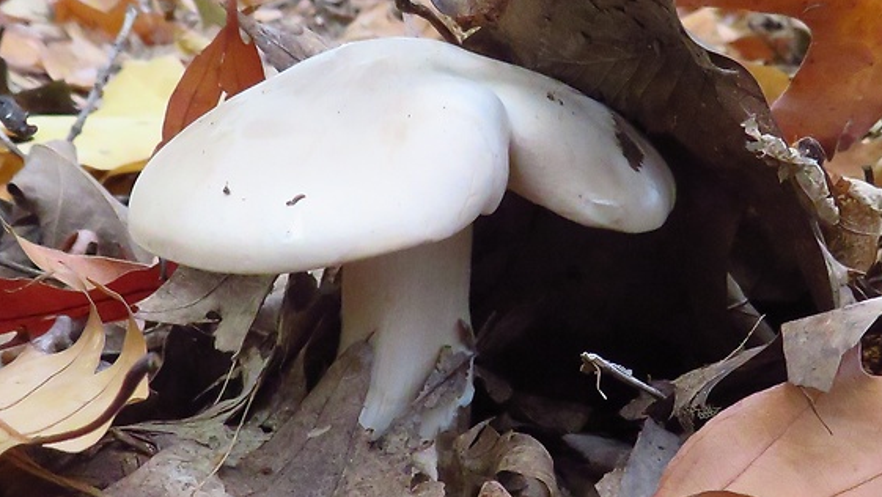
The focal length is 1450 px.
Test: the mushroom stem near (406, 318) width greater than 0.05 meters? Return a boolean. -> False
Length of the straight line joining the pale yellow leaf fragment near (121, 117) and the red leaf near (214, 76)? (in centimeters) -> ~8.2 centimeters
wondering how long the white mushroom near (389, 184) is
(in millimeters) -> ~70 millimeters
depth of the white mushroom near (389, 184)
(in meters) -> ~0.177 meters
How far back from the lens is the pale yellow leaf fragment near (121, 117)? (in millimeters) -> ~336 millimeters
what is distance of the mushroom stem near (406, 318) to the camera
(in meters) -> ~0.213 meters
